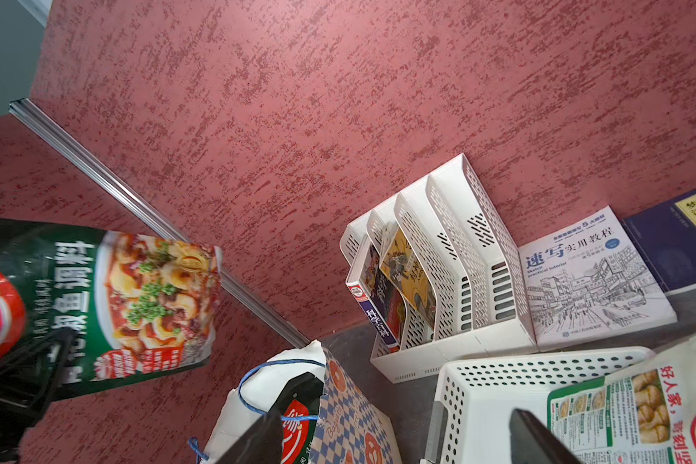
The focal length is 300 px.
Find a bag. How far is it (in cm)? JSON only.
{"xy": [132, 289], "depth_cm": 34.4}
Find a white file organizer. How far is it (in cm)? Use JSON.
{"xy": [445, 214], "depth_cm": 62.6}
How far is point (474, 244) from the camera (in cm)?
71.5
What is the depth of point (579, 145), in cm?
55.0
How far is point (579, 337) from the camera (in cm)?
48.4
